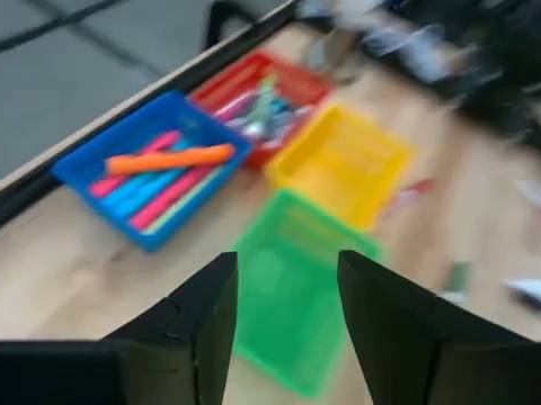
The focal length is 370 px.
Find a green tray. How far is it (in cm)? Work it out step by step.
Position in the image: (290, 326)
Endpoints: (259, 367), (324, 213)
Span in the image = √((324 - 259)² + (367 - 213)²) = 167 px
Physical span ≈ 14.4 cm
Depth = focal length · physical span / span in the image = 370 · 14.4 / 167 = 31.9 cm
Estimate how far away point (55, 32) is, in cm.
184.8
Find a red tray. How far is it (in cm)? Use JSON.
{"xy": [302, 86], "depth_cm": 46.3}
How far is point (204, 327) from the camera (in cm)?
6.5
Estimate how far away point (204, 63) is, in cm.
50.4
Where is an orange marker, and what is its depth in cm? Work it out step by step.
Position in the image: (157, 161)
Endpoints: (106, 167), (233, 152)
Span in the image = √((233 - 106)² + (167 - 152)²) = 128 px
Physical span ≈ 12.7 cm
Depth = focal length · physical span / span in the image = 370 · 12.7 / 128 = 36.7 cm
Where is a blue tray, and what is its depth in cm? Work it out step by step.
Position in the image: (169, 114)
Endpoints: (113, 124), (203, 203)
Span in the image = √((203 - 113)² + (203 - 124)²) = 120 px
Physical span ≈ 11.9 cm
Depth = focal length · physical span / span in the image = 370 · 11.9 / 120 = 36.7 cm
